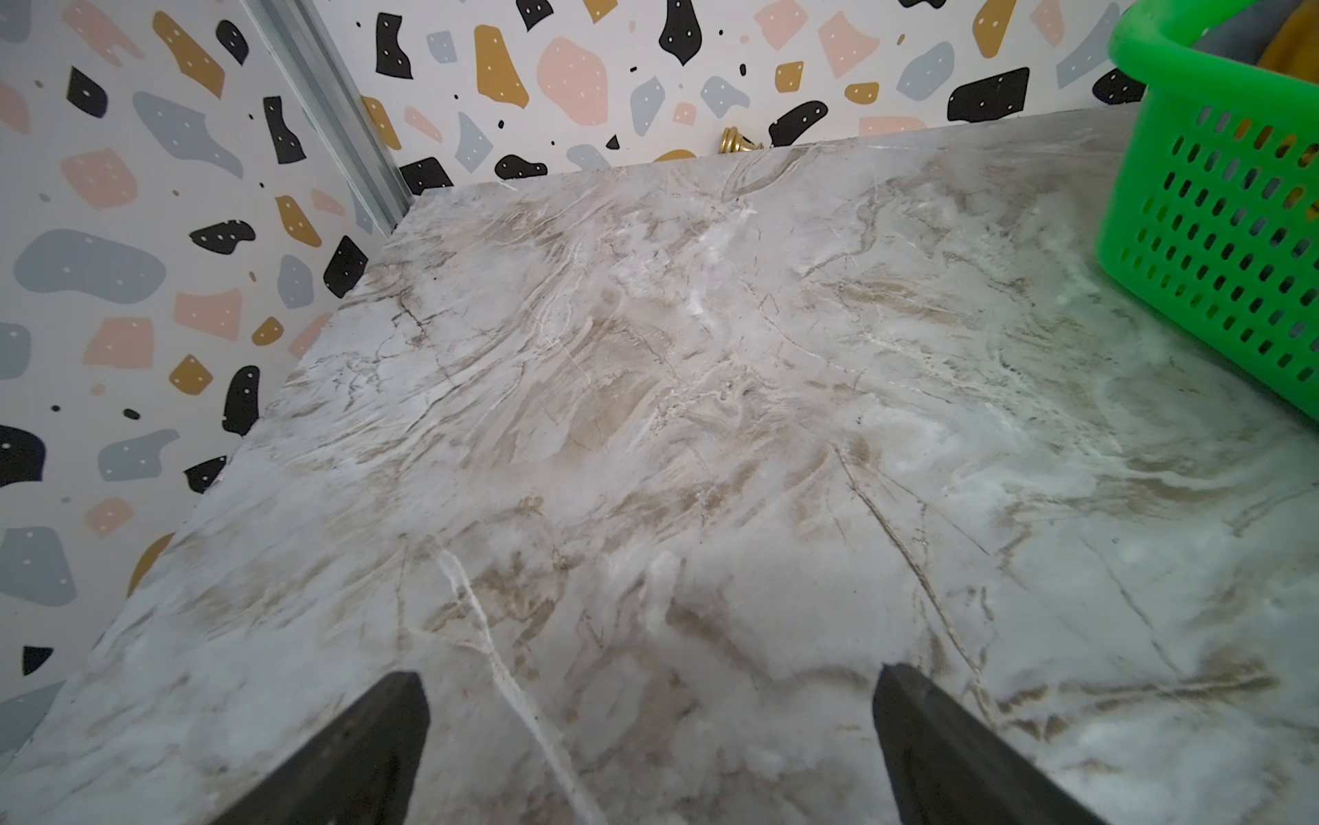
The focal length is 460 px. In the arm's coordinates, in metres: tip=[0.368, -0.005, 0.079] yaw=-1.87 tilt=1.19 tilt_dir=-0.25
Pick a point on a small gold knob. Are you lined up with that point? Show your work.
Small gold knob: at (739, 137)
Going straight down, the gripper lands at: (680, 743)
Offset right in the picture ≈ 0.070 m
Offset up in the picture ≈ 0.399 m
Picture right, in the arm's axes = (cos(yaw), sin(yaw)) = (cos(-1.87), sin(-1.87)) = (-0.295, -0.956)
Picture up, in the arm's axes = (-sin(yaw), cos(yaw)) = (0.956, -0.295)
Move = offset right · picture right + offset up · picture up = 0.070 · (-0.295, -0.956) + 0.399 · (0.956, -0.295) = (0.361, -0.185) m
Goal = tip + move = (0.368, -0.005) + (0.361, -0.185) = (0.729, -0.190) m
Length of the move = √(0.361² + (-0.185)²) = 0.406 m
Lined up (within 0.02 m)? 0.406 ≥ 0.02, so no
